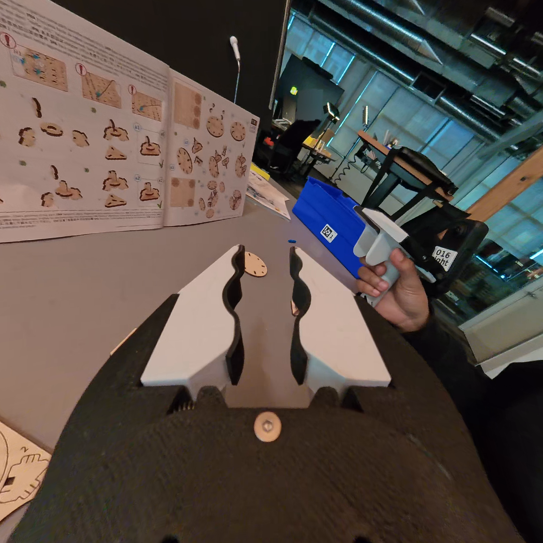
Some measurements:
How much distance lies between the grey table @ column 117, row 279 and the point at column 106, row 381, point to point in mm? No need to be exact. 183
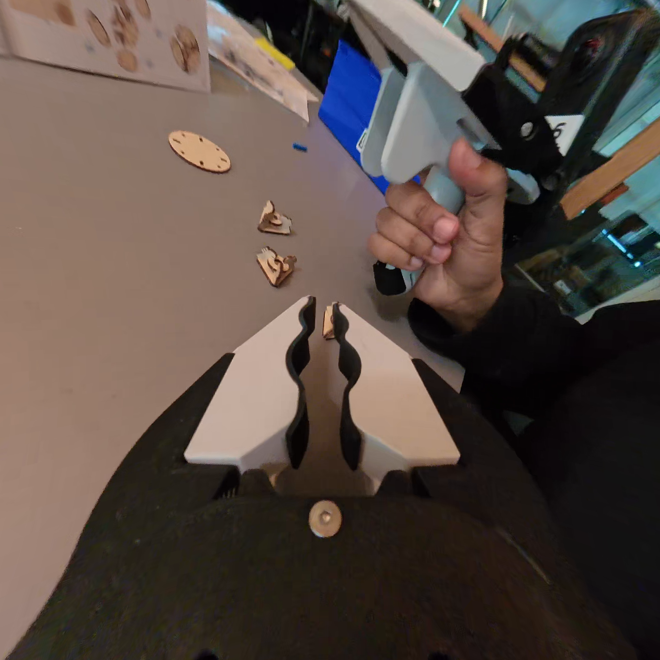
How much distance lies between the point at column 520, row 121 and the grey table @ column 107, row 285, point to point in mm? No need to be exact. 231
